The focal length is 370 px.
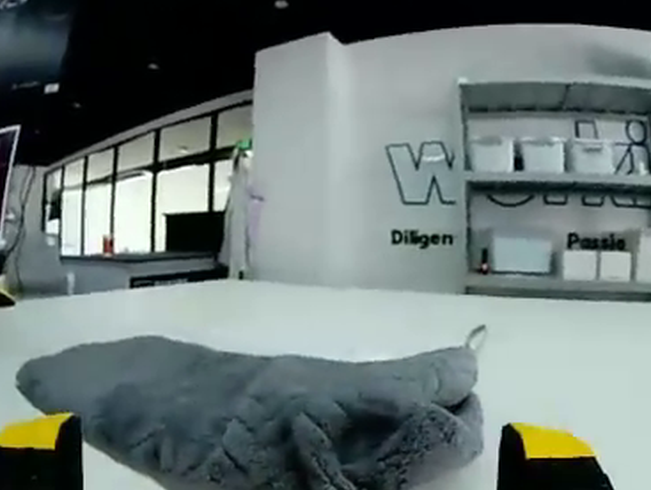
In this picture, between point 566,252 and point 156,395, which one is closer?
point 156,395

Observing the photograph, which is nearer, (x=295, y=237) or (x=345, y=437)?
(x=345, y=437)

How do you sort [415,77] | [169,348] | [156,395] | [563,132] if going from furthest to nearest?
[415,77], [563,132], [169,348], [156,395]

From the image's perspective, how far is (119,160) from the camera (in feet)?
15.809

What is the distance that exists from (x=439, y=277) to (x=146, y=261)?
202.5 centimetres

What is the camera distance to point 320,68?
271.2cm

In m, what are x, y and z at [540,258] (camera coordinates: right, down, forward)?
(1.300, 0.070, 2.003)

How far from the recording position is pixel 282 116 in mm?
2857

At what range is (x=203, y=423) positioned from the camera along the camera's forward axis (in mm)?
188

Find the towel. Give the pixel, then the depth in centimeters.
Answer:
(261,425), 17.2 centimeters

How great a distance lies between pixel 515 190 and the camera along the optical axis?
91.62 inches

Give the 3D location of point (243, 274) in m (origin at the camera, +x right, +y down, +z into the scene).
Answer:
(-0.607, 0.219, 2.758)

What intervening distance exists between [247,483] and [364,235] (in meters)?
2.678

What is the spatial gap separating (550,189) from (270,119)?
7.162ft

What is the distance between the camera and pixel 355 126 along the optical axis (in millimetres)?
2830

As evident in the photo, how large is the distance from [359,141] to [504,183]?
114.4cm

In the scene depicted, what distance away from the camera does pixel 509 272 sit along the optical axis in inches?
81.20

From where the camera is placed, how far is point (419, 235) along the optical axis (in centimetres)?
264.5
